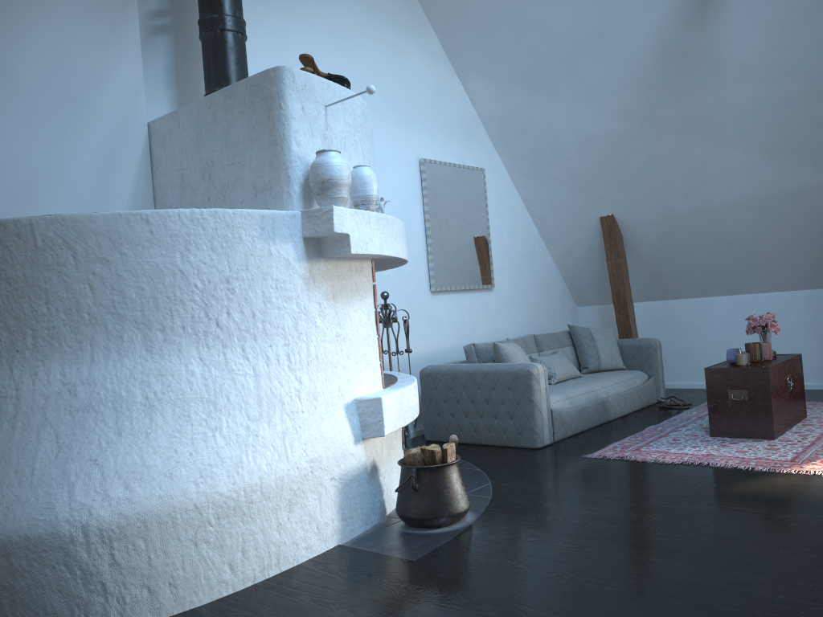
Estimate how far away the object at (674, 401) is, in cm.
653.9
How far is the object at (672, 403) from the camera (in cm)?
639.8
